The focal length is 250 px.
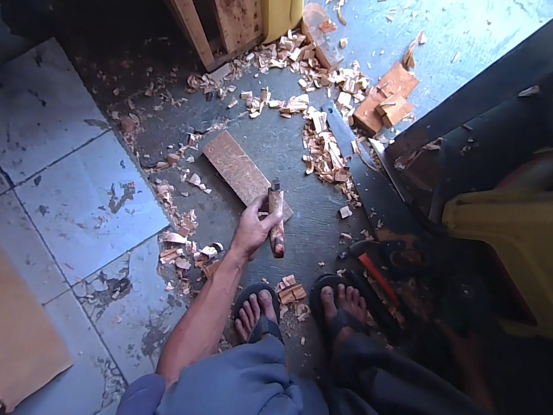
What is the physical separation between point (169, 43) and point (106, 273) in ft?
2.026

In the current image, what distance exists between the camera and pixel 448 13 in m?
0.666

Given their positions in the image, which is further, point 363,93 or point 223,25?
point 363,93

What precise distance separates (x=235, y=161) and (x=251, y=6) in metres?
0.335

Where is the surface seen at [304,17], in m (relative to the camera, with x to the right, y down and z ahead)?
(0.070, -0.483, 0.634)

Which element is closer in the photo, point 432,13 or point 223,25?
point 223,25

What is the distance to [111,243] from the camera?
2.050ft

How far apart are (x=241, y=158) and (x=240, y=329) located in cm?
41.9

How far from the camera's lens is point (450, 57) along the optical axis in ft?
2.169

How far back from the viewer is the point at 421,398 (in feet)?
1.084

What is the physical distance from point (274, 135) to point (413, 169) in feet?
1.209

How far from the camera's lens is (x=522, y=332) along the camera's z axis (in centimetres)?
56.5

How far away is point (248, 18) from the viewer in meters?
0.565

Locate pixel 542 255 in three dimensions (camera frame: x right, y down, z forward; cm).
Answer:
(48.0, 8.6, 45.0)

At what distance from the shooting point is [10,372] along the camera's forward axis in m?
0.468

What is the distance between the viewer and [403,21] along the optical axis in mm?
665

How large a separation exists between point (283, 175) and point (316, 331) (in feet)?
1.324

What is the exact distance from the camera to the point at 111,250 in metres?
0.623

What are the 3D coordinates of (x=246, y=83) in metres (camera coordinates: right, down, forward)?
(-0.078, -0.327, 0.658)

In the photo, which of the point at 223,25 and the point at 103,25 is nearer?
the point at 223,25

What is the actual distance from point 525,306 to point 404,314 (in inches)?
9.26
